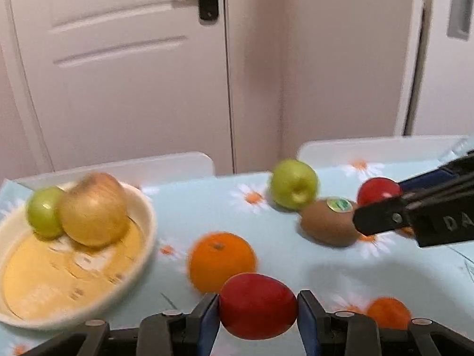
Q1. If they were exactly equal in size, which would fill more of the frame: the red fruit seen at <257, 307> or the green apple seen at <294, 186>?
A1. the red fruit

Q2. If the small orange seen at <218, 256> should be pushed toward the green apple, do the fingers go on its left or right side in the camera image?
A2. left

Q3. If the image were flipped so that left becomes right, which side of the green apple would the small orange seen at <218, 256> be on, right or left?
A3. right

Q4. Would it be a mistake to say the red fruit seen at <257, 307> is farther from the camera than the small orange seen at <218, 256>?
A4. yes

